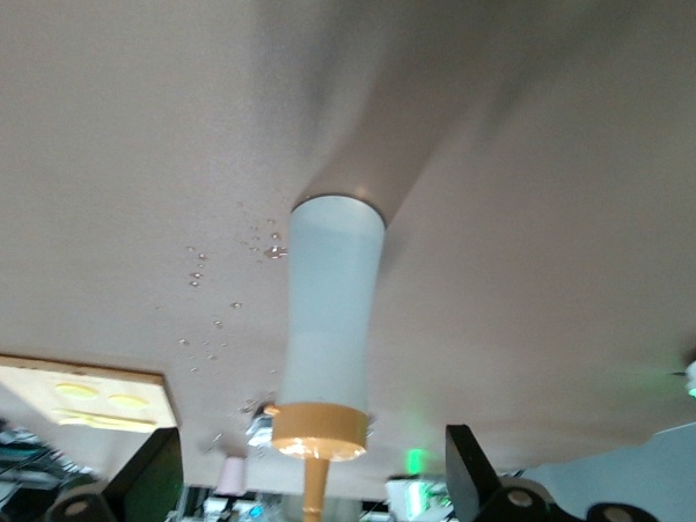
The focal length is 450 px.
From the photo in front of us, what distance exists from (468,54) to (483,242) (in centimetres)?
15.6

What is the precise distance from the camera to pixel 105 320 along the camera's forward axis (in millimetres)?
493

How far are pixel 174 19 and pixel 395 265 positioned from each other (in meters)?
0.24

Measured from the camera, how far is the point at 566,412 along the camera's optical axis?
0.70m

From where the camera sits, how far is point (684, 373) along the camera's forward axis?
1.775 feet

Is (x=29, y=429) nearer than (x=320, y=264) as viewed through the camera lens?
No

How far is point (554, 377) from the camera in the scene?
0.57 m

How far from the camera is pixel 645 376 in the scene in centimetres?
55.2

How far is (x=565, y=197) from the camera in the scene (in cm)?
29.4

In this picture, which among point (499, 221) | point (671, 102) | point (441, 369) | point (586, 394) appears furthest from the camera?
point (586, 394)

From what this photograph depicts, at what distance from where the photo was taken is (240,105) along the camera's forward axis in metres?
0.25

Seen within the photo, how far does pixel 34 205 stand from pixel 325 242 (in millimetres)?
223

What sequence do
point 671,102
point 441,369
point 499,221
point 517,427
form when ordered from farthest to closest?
point 517,427
point 441,369
point 499,221
point 671,102

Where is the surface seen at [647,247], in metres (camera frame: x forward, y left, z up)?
(0.334, -0.224, 0.010)

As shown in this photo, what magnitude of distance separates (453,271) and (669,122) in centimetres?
18.0

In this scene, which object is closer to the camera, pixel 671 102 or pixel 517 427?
pixel 671 102

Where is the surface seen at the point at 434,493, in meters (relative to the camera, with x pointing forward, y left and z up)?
(1.246, -0.244, -0.656)

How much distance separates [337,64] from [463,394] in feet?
1.78

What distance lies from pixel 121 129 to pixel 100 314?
0.953 ft

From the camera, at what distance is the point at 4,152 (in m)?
0.28

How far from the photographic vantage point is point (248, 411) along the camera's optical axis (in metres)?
0.79

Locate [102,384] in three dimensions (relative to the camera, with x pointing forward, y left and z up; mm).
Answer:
(639, 356, -180)

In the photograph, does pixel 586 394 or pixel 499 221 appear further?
pixel 586 394
